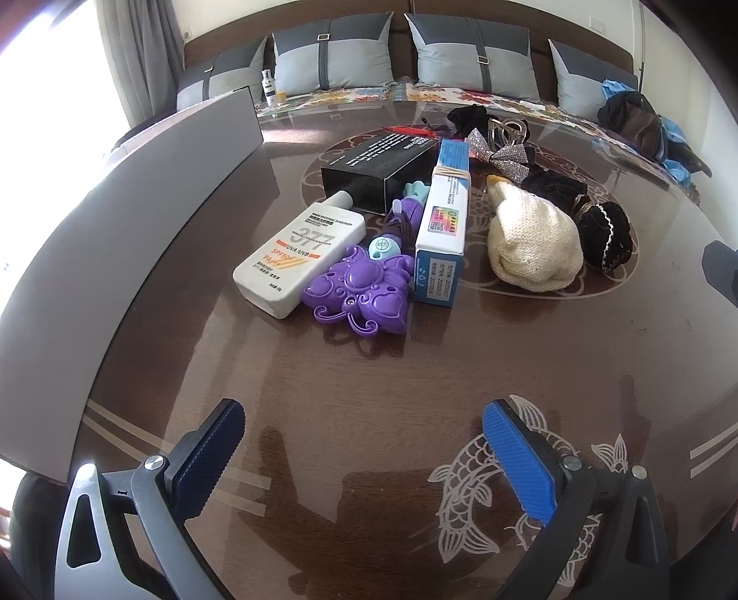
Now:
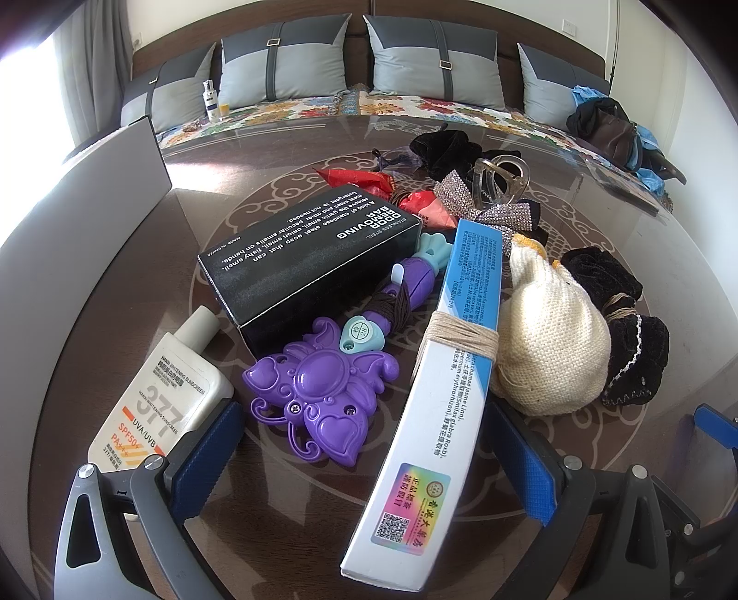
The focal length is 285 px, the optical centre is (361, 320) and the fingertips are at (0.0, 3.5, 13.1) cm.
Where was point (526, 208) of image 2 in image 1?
[521, 147]
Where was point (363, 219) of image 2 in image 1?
[417, 143]
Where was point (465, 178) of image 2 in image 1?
[484, 135]
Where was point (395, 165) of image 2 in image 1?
[438, 132]
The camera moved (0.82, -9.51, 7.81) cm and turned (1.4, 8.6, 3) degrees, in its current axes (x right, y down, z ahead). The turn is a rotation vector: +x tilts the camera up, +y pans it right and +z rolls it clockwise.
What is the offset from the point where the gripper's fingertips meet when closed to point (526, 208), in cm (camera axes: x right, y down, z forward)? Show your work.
Same point in image 1: (521, 147)
Lens distortion: too large to triangulate
Depth by eye: about 15.0 cm
Right of the camera: about 10.6 cm
Down from the camera: about -7.2 cm
From the fingertips = (right, down, depth) - fingertips = (10.6, -7.2, 15.0) - (0.0, 3.5, 13.1) = (10.6, -10.7, 1.9) cm
Between the fingers? no
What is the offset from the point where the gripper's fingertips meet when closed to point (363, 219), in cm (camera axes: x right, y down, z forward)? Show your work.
Same point in image 1: (417, 143)
Lens distortion: too large to triangulate
Depth by eye: about 13.6 cm
Right of the camera: about 0.1 cm
Down from the camera: about -5.0 cm
From the fingertips = (right, down, depth) - fingertips = (0.1, -5.0, 13.6) - (0.0, 3.5, 13.1) = (0.1, -8.5, 0.5) cm
Between the fingers? no
